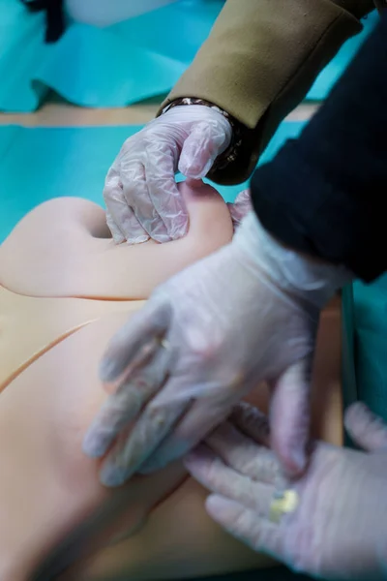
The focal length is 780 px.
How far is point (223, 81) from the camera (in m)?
0.580
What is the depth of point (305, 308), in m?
0.412
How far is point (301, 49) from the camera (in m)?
0.575
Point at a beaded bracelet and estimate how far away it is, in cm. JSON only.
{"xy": [231, 121], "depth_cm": 58.4}
